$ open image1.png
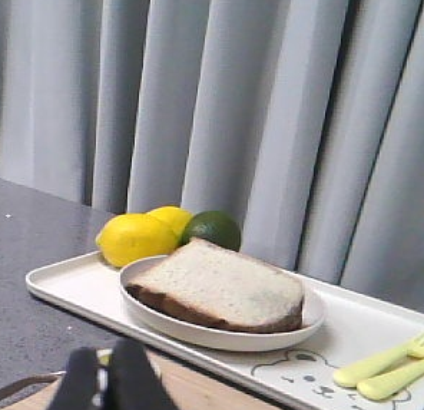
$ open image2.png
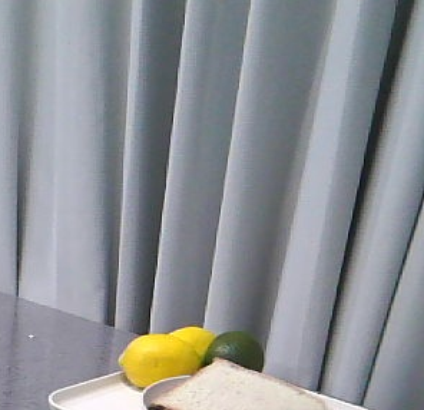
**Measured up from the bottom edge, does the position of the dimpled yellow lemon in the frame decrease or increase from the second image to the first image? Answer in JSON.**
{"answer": "increase"}

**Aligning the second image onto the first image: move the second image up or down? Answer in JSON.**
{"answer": "up"}

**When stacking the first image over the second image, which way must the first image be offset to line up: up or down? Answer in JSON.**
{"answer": "down"}

